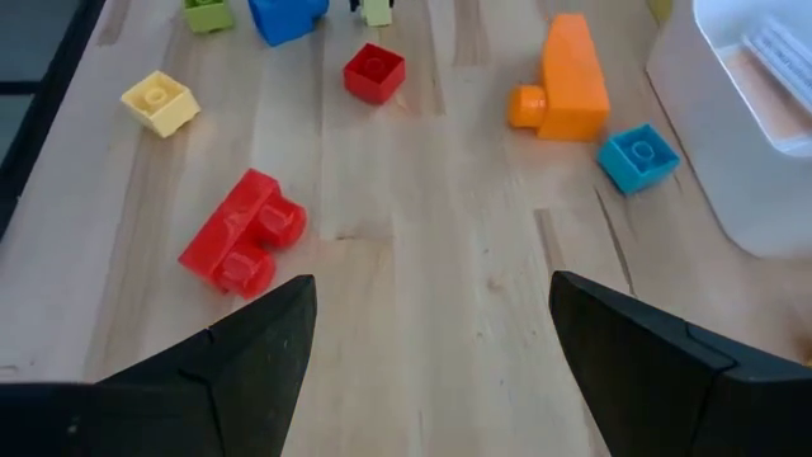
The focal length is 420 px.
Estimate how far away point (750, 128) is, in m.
0.220
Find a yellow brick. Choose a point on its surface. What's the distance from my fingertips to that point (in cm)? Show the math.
Where the fingertips would meet: at (444, 297), depth ~ 10.9 cm
Yellow brick: at (159, 100), depth ~ 26.5 cm
Forward = object depth - fingertip depth = 26.5 - 10.9 = 15.6 cm
Right of the fingertips ~ -16.9 cm
Down from the fingertips ~ -10.0 cm
Distance = sqrt(forward**2 + right**2 + down**2) = sqrt(15.6**2 + (-16.9)**2 + (-10.0)**2) = 25.1 cm
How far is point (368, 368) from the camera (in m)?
0.210
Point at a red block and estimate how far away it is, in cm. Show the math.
Location: (376, 67)
Edge pixels: (361, 99), (386, 50)
Apparent size = sqrt((386 - 361)**2 + (99 - 50)**2) = 55 px
Actual size ~ 3.7 cm
Depth = focal length * actual size / apparent size = 420 * 3.7 / 55 = 28.3 cm
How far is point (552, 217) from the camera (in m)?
0.253
